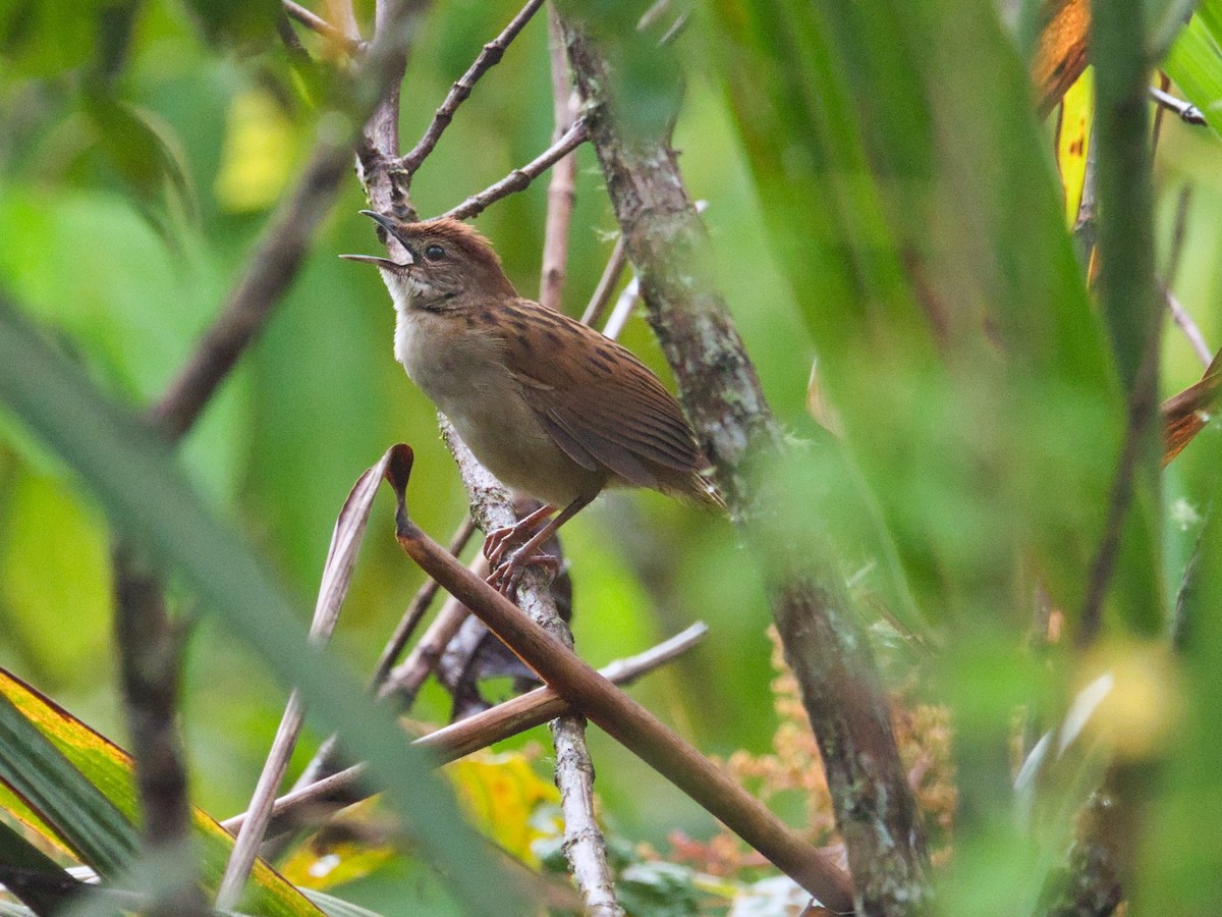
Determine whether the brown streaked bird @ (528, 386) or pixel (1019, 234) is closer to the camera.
Pixel (1019, 234)
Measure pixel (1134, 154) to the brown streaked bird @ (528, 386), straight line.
28.5 cm
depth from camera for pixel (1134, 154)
27.3 cm
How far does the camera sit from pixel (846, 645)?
29.2 cm
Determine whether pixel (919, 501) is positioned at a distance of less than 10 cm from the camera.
No
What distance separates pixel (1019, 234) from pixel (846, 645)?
6.6 cm
